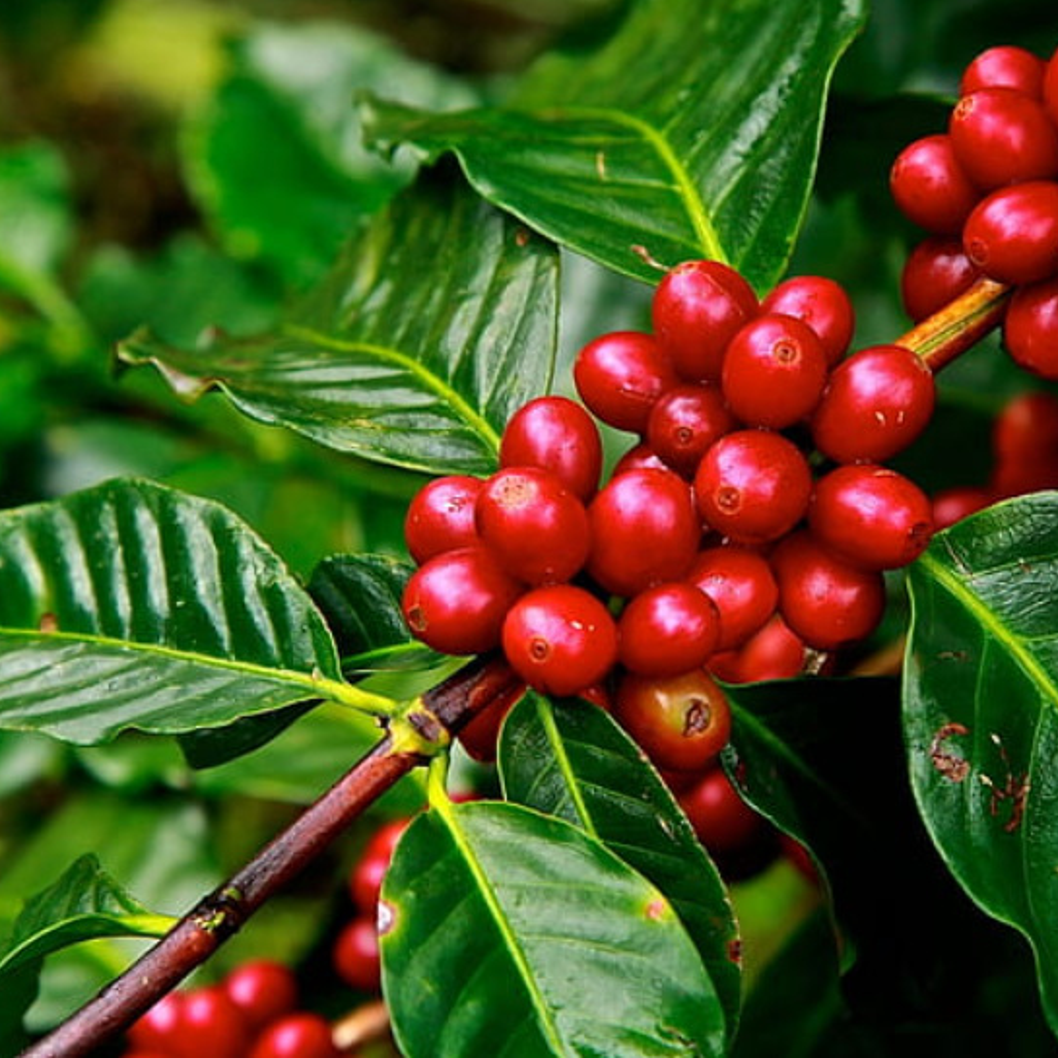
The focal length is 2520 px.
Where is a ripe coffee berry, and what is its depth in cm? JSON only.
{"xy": [699, 315], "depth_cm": 30.2}
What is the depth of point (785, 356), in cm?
29.3
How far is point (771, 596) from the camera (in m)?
0.30
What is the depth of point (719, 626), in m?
0.29
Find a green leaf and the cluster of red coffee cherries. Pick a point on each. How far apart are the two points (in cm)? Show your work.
Green leaf: at (115, 620), depth ~ 31.7 cm
Cluster of red coffee cherries: at (682, 513), depth ~ 29.4 cm
Offset in the image plane ~ 7.3 cm
Depth offset = 31.7 - 29.4 = 2.3 cm
Distance = sqrt(offset in the image plane**2 + depth offset**2) = sqrt(7.3**2 + 2.3**2) = 7.7 cm
